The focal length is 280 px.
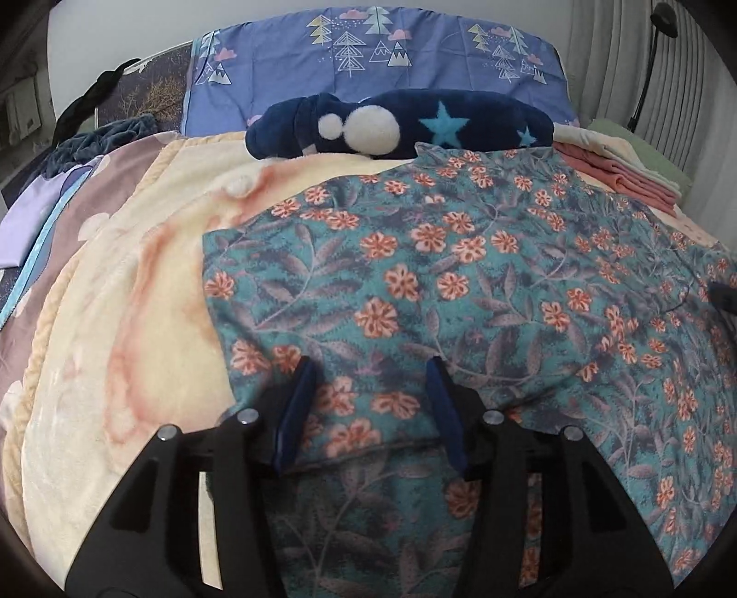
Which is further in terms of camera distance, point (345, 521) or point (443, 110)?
point (443, 110)

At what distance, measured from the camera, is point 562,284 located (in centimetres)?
14.0

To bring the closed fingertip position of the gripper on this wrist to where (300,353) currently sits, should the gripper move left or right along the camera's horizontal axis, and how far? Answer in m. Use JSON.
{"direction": "left", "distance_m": 0.028}

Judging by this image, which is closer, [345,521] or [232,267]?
[345,521]

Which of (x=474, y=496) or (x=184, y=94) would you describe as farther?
(x=184, y=94)

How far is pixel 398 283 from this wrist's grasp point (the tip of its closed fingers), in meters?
0.04

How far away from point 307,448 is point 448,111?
313mm

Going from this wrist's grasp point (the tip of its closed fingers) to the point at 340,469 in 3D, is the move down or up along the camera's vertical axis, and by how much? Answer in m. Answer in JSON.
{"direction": "down", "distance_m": 0.024}

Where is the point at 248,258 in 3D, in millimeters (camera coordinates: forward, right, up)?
(147, -67, 19)

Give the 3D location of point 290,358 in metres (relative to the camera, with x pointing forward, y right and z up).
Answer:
(0.109, -0.032, -0.027)

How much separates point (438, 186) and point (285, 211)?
0.367 feet

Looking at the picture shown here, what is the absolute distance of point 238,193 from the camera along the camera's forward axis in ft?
0.68

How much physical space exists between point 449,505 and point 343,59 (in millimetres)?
1023

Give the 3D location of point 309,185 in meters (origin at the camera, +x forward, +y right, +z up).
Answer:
(0.221, -0.050, 0.090)

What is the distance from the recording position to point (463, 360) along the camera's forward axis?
0.11m

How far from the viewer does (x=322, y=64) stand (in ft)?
2.20

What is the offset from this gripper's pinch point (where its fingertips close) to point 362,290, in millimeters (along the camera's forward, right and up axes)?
(5, -3, 36)

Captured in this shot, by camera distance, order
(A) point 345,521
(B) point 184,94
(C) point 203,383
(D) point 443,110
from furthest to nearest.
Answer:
(B) point 184,94 > (D) point 443,110 > (C) point 203,383 > (A) point 345,521

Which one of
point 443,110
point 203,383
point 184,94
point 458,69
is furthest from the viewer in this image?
point 458,69

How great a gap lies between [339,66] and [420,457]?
98.6 cm

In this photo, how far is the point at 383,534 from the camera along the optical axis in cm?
6.7

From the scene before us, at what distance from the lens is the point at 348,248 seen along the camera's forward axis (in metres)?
0.15

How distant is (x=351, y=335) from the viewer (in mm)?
120

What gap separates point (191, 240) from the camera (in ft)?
0.57

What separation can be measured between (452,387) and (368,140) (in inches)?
10.60

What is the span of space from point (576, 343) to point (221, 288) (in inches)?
7.30

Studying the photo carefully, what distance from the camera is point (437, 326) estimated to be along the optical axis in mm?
125
